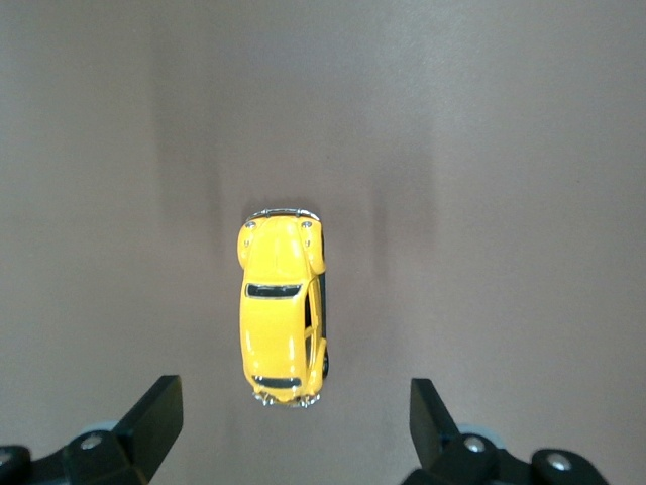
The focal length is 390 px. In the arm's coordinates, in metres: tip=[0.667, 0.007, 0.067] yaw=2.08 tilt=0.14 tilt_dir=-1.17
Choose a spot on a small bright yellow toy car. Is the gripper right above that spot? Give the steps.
Small bright yellow toy car: at (284, 343)
Spot straight below the gripper: (317, 344)
Gap right in the image ≈ -0.015 m
Gap up in the image ≈ 0.005 m
Image right, in the arm's axes = (cos(yaw), sin(yaw)) = (cos(2.08), sin(2.08)) = (-0.487, 0.873)
Image up, in the arm's axes = (-sin(yaw), cos(yaw)) = (-0.873, -0.487)
Move = gap right * image right + gap up * image up = -0.015 * (-0.487, 0.873) + 0.005 * (-0.873, -0.487) = (0.003, -0.016) m
New position = tip + move = (0.667, 0.007) + (0.003, -0.016) = (0.670, -0.009) m
Distance to move = sqrt(0.003^2 + (-0.016)^2) = 0.016 m
Lined up (within 0.02 m)? 0.016 < 0.02, so yes
